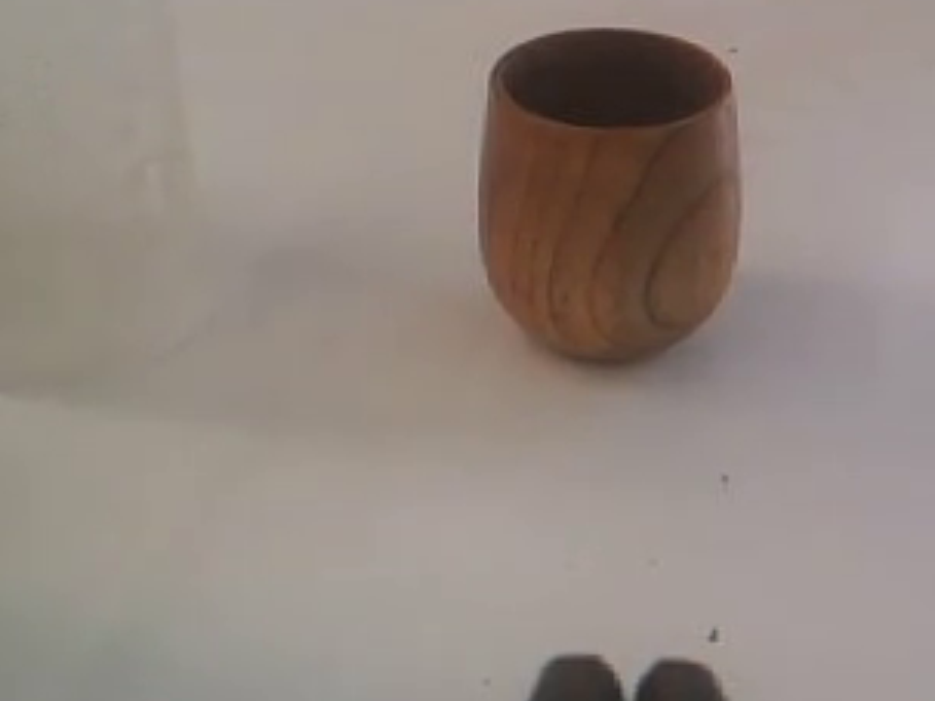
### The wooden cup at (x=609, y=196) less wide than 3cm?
Nope.

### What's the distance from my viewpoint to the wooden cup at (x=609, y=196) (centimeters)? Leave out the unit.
39.5

